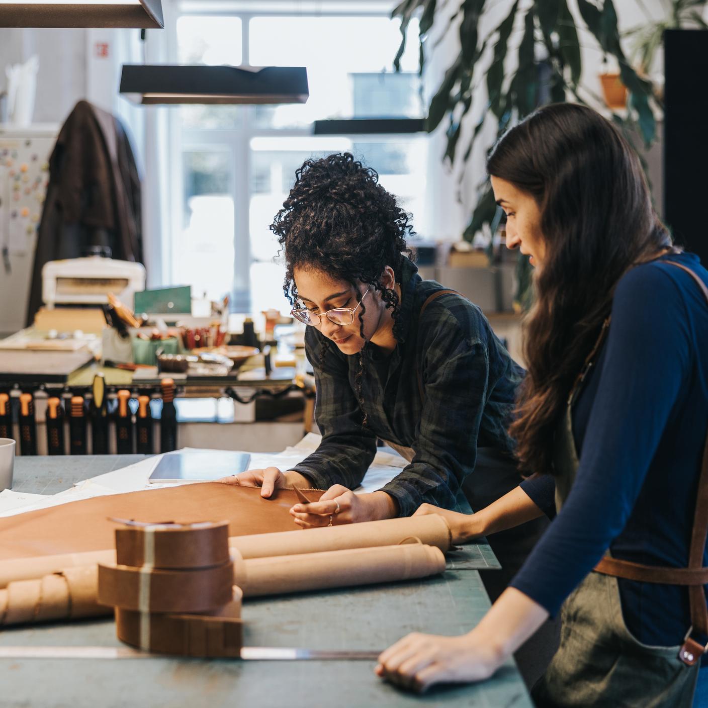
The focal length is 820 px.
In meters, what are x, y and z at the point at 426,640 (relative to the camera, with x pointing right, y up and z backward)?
(0.09, -0.34, -0.97)

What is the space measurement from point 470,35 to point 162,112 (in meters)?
3.74

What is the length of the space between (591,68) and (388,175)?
74.2 inches

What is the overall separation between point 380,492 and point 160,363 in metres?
1.63

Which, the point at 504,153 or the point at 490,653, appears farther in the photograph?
the point at 504,153

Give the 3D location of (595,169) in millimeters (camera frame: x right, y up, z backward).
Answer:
(333, 255, -1135)

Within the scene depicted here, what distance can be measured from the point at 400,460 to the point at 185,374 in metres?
1.17

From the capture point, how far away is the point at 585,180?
1.14 metres

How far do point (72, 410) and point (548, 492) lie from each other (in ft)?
5.15

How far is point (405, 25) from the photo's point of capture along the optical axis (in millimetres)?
3797

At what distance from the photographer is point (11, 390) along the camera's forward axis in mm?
2605

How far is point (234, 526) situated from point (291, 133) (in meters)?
6.13

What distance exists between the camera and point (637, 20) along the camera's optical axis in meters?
6.29

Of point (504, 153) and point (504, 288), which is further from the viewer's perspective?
point (504, 288)

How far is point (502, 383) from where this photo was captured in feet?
5.84

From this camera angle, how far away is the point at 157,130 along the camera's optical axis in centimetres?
660

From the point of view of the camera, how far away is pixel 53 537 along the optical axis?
1293mm

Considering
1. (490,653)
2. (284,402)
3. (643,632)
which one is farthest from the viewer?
(284,402)

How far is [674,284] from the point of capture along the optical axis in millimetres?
1027

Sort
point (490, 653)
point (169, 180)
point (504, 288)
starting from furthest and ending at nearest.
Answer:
point (169, 180), point (504, 288), point (490, 653)

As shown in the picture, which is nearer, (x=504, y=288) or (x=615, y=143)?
(x=615, y=143)

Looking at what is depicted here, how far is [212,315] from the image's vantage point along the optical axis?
385 cm

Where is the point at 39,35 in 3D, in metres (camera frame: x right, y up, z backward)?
(-2.50, 2.53, -6.54)
